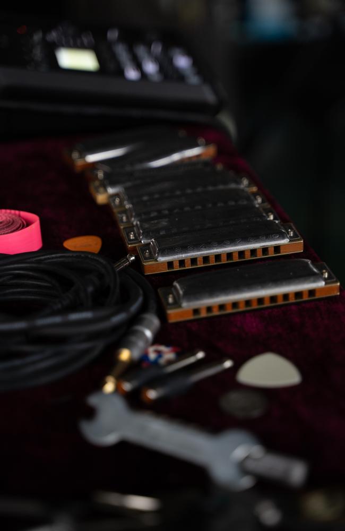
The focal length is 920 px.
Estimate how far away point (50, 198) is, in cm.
69.2
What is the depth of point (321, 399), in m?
0.450
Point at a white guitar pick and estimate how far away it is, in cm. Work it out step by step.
Pixel: (269, 371)
Endpoints: (238, 370), (300, 373)
Size in pixels = √((300 − 238)² + (373 − 370)²) = 62 px
Physical size ≈ 3.1 cm
Depth = focal length × physical size ÷ size in pixels = 920 × 3.1 ÷ 62 = 46.0 cm
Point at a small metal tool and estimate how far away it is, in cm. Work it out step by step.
Pixel: (191, 444)
Endpoints: (81, 420), (304, 479)
Size in pixels = √((304 − 81)² + (479 − 420)²) = 231 px
Physical size ≈ 10.4 cm
Depth = focal length × physical size ÷ size in pixels = 920 × 10.4 ÷ 231 = 41.4 cm
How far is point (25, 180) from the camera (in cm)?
72.6
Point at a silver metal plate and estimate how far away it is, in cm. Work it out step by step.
Pixel: (247, 283)
Endpoints: (173, 293), (319, 272)
Size in pixels = √((319 − 173)² + (293 − 272)²) = 148 px
Physical size ≈ 8.2 cm
Depth = focal length × physical size ÷ size in pixels = 920 × 8.2 ÷ 148 = 51.0 cm
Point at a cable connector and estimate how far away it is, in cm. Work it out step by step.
Pixel: (131, 347)
Endpoints: (103, 392), (154, 314)
Size in pixels = √((154 − 103)² + (392 − 314)²) = 93 px
Physical size ≈ 4.8 cm
Depth = focal length × physical size ÷ size in pixels = 920 × 4.8 ÷ 93 = 47.5 cm
